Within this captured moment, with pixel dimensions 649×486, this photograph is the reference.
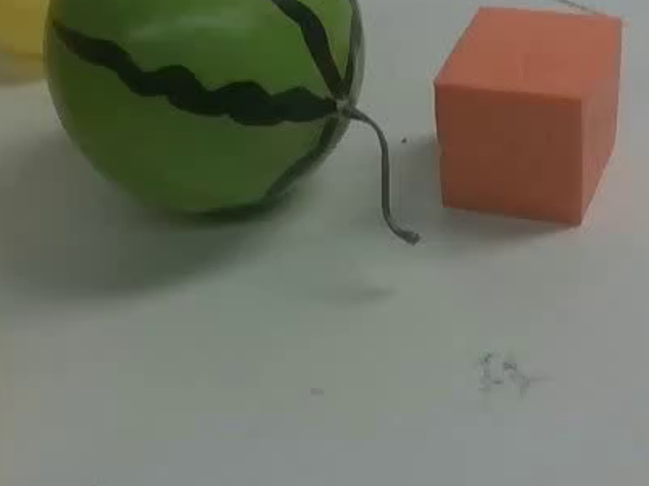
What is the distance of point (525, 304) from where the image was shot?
0.347 m

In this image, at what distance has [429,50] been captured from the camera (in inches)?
17.24

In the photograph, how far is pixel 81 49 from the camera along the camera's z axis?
34.5cm

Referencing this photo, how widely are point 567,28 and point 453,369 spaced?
0.091 meters

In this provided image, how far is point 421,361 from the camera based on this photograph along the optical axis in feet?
1.105

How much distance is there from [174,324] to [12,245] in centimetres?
6.0

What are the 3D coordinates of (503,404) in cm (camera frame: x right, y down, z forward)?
(4.0, 3.6, 32.4)

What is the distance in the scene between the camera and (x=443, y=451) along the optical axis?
0.315 meters

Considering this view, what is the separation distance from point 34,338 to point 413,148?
4.52 inches

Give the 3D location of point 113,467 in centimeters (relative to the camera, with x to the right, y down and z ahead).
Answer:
(-4.7, 5.0, 32.2)

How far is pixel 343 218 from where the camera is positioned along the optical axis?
1.246 feet

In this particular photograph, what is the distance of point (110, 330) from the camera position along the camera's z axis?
35.7 centimetres

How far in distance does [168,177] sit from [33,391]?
0.062 m

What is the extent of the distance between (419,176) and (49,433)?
121 mm

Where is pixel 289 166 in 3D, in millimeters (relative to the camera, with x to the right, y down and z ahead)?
(-9, -19, 360)

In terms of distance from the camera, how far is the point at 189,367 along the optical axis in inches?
13.57

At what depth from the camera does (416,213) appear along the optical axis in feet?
1.242

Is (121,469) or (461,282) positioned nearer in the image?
(121,469)

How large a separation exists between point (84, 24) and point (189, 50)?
27 millimetres
